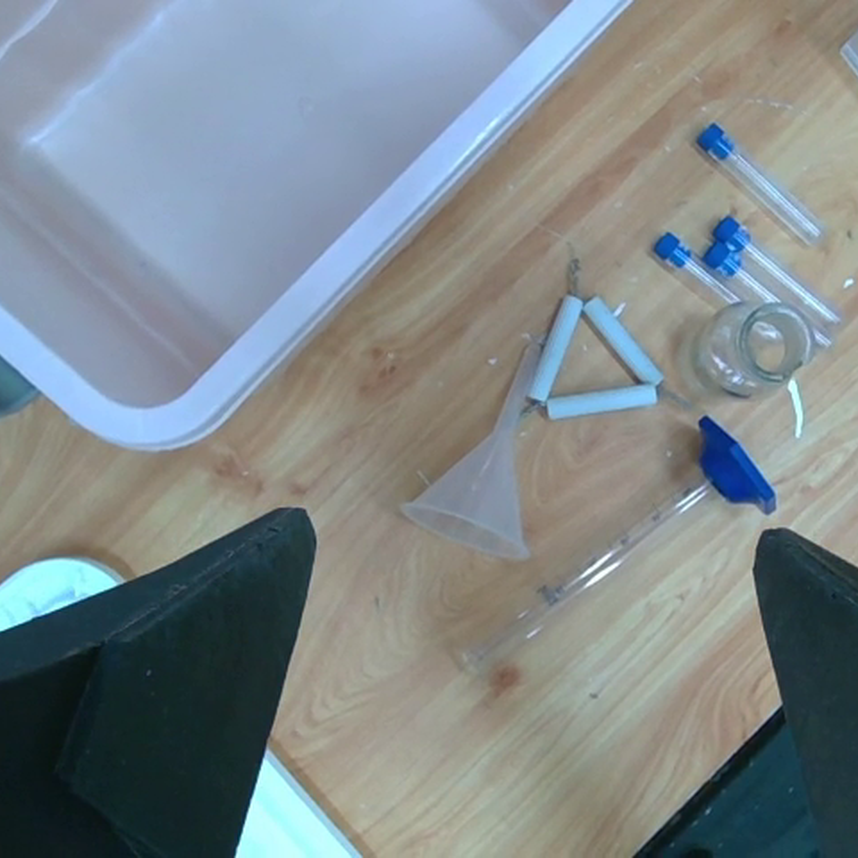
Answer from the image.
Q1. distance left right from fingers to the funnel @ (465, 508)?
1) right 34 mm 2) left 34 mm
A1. 2

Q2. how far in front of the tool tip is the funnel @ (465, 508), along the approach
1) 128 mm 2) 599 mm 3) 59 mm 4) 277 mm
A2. 1

